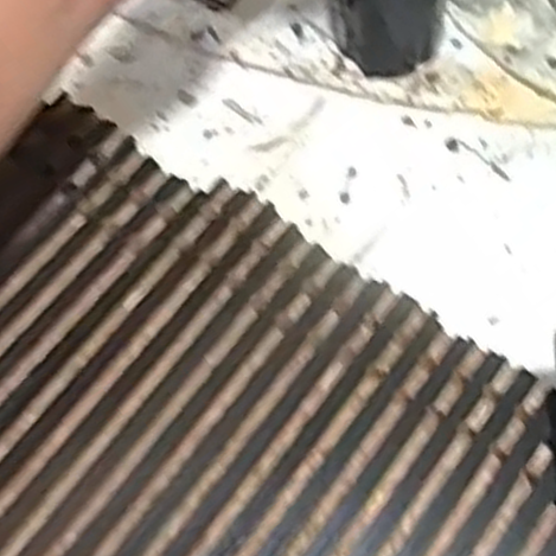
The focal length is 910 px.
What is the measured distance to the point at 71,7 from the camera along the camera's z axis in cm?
34.0

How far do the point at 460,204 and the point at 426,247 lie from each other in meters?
0.031

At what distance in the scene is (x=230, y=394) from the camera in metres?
0.383

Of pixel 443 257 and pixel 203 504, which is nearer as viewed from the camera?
pixel 203 504

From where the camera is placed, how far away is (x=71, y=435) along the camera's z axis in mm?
382

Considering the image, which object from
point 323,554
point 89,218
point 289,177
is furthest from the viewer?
point 289,177

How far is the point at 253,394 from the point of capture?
0.381 m

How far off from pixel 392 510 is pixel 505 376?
0.074 m

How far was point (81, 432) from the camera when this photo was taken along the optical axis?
1.252 ft

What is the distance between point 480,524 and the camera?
1.142 feet

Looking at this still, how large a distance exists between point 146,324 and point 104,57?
0.660 ft

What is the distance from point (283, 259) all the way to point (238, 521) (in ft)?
0.385

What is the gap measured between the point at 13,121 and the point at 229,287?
0.371ft

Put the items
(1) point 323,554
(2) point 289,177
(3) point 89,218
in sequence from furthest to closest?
1. (2) point 289,177
2. (3) point 89,218
3. (1) point 323,554

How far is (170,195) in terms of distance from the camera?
0.429 metres

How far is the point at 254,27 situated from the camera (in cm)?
52.3

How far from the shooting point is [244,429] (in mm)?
374

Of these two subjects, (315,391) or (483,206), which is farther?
(483,206)

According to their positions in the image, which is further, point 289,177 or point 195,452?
point 289,177

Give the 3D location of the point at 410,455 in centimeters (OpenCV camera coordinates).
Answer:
(5.4, 7.2, 36.2)

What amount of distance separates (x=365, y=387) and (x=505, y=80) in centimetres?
21.1

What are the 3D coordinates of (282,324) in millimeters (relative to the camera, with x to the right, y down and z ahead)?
(2, 20, 394)

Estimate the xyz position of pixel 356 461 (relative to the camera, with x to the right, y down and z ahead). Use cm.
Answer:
(3.1, 7.4, 36.3)
